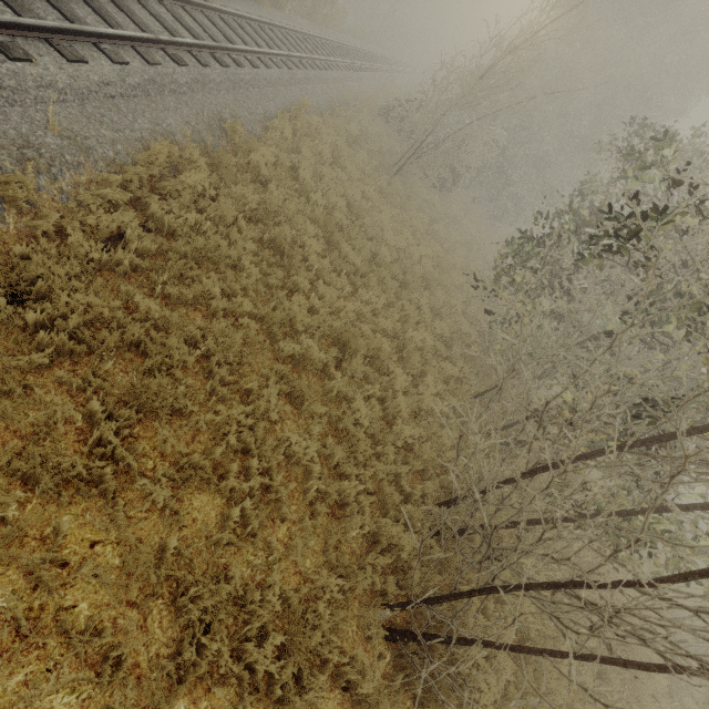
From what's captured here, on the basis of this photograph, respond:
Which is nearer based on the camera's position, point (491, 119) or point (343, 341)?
point (343, 341)

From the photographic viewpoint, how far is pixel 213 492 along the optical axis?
181 inches

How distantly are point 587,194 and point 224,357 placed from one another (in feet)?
42.3

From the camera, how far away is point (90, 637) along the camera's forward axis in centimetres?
315

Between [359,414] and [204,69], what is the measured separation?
940 centimetres

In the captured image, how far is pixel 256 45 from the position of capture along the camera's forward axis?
12.3 meters

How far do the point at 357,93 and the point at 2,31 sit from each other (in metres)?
19.0

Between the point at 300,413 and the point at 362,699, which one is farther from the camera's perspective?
the point at 300,413

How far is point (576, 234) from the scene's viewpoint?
354 inches

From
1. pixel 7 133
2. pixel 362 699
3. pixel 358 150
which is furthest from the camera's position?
pixel 358 150

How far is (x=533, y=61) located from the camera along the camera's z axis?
1312 centimetres

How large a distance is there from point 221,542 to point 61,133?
6167 mm

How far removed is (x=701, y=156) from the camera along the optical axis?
11.2 meters

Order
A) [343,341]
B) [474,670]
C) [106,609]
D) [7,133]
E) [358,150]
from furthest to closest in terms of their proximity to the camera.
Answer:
[358,150], [343,341], [474,670], [7,133], [106,609]

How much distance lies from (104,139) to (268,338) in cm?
409

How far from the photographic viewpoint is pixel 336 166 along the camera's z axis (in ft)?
41.4

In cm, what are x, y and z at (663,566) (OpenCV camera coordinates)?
(569, 391, 654)

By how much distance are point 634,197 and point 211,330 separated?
6364 mm

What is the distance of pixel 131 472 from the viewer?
13.4 ft

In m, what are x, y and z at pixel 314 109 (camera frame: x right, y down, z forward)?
(-1.60, -9.74, 14.07)

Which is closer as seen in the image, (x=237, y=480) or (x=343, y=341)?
(x=237, y=480)

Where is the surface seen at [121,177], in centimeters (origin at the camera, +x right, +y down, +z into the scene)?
(-361, -273, 548)

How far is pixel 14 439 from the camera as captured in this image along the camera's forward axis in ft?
11.8
